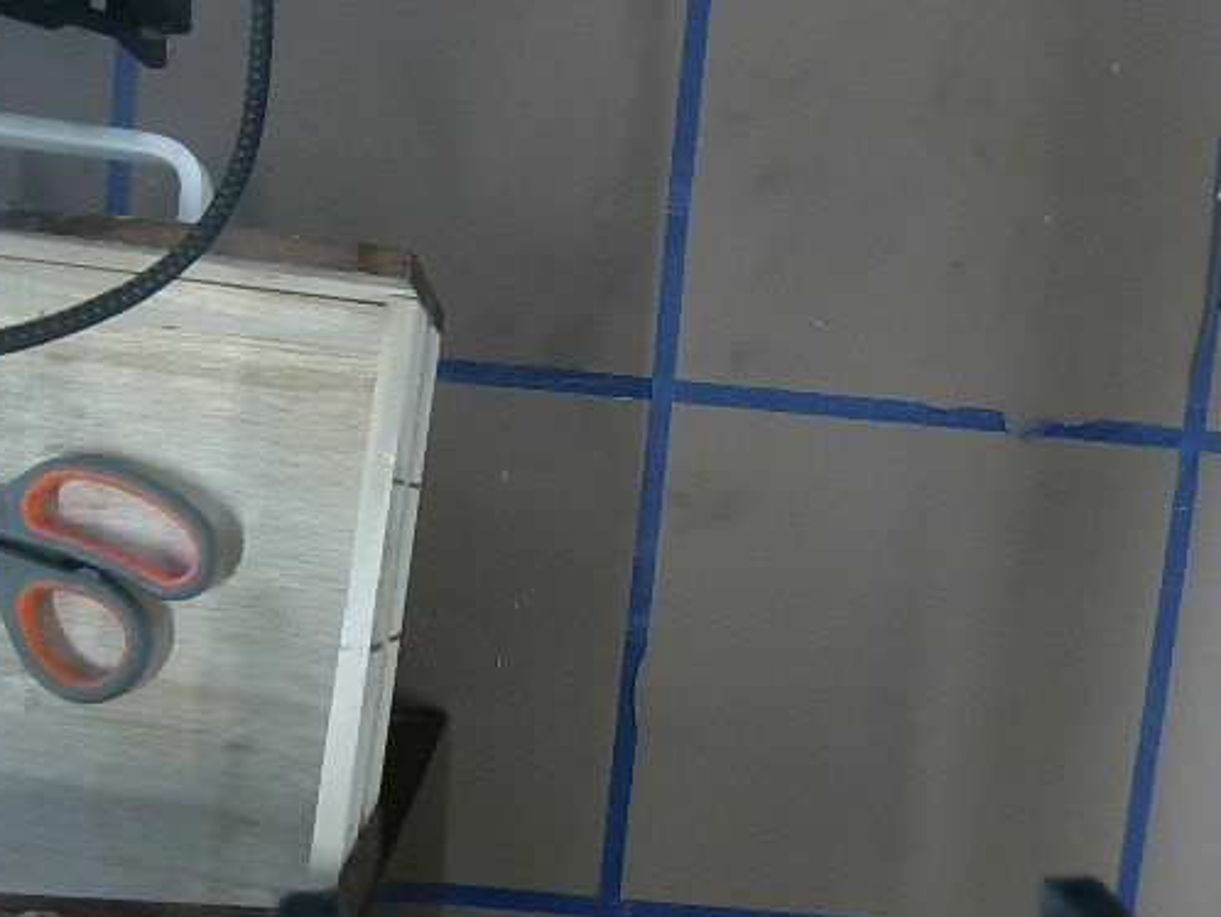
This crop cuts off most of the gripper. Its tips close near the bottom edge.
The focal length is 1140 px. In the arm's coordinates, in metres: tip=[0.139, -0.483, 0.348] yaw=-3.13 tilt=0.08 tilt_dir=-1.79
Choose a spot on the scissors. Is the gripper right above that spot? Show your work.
Scissors: at (13, 538)
Spot straight below the gripper: (619, 600)
Error right in the image ≈ -0.207 m
Error up in the image ≈ 0.042 m
Image right, in the arm's axes = (cos(yaw), sin(yaw)) = (cos(-3.13), sin(-3.13)) = (-1.000, -0.012)
Image up, in the arm's axes = (-sin(yaw), cos(yaw)) = (0.012, -1.000)
Move = error right × image right + error up × image up = -0.207 × (-1.000, -0.012) + 0.042 × (0.012, -1.000) = (0.208, -0.040) m
New position = tip + move = (0.139, -0.483) + (0.208, -0.040) = (0.347, -0.523) m
Length of the move = √(0.208² + (-0.040)²) = 0.212 m
Lined up (within 0.02 m)? 0.212 ≥ 0.02, so no
